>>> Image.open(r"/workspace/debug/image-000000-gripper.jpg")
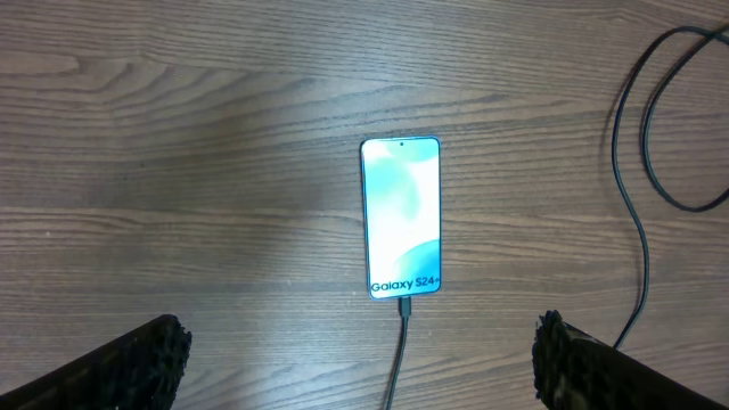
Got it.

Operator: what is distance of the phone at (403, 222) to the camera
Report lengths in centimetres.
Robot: 35.8 centimeters
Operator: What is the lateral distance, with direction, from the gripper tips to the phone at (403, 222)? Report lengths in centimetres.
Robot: 3.7 centimeters right
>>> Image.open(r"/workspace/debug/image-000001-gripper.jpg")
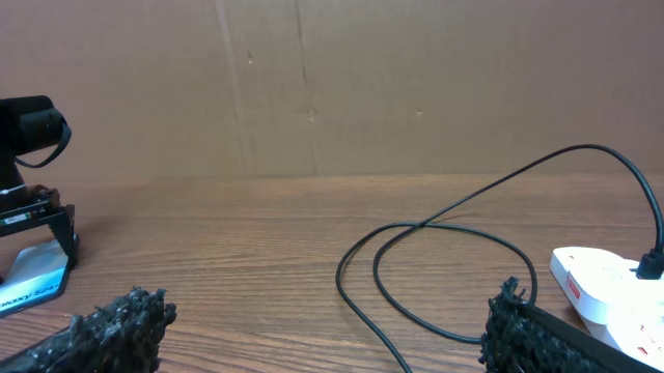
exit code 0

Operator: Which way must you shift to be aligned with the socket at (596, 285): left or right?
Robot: Right
